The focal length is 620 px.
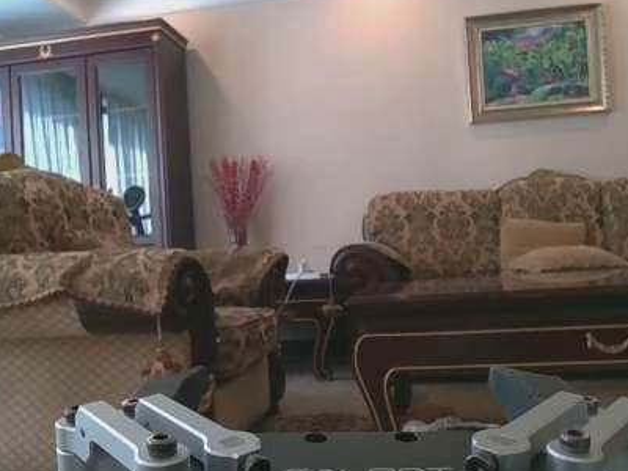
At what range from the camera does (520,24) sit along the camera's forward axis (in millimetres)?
3623

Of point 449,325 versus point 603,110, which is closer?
point 449,325

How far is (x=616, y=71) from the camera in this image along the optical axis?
3.542 meters

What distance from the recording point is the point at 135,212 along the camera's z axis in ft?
11.928

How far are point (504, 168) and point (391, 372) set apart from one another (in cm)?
232.2

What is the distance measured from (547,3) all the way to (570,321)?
8.809 ft

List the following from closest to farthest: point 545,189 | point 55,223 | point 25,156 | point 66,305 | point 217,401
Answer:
point 66,305 → point 217,401 → point 55,223 → point 545,189 → point 25,156

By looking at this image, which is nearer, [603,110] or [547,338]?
[547,338]

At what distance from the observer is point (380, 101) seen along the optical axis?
377.7cm

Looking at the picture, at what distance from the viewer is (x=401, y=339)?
1651 millimetres

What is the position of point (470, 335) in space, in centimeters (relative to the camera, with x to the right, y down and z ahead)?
(40.8, 26.0, 161.4)

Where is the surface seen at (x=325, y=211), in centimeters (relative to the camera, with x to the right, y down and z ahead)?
(7.3, -14.9, 381.4)

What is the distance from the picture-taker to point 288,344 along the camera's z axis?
378.3 cm

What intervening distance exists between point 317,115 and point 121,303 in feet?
8.486

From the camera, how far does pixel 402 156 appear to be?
374.3cm

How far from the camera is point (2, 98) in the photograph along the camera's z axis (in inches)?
148.49

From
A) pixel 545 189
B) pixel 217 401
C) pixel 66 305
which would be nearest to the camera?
pixel 66 305

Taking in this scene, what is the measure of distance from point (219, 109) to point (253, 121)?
245 mm

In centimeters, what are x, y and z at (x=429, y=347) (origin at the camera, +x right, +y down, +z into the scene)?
(30.5, 29.7, 163.7)

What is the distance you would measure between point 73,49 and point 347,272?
7.202 feet

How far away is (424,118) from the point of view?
3.727 meters

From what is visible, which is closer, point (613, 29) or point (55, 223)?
point (55, 223)

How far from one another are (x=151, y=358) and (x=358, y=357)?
55.0 cm
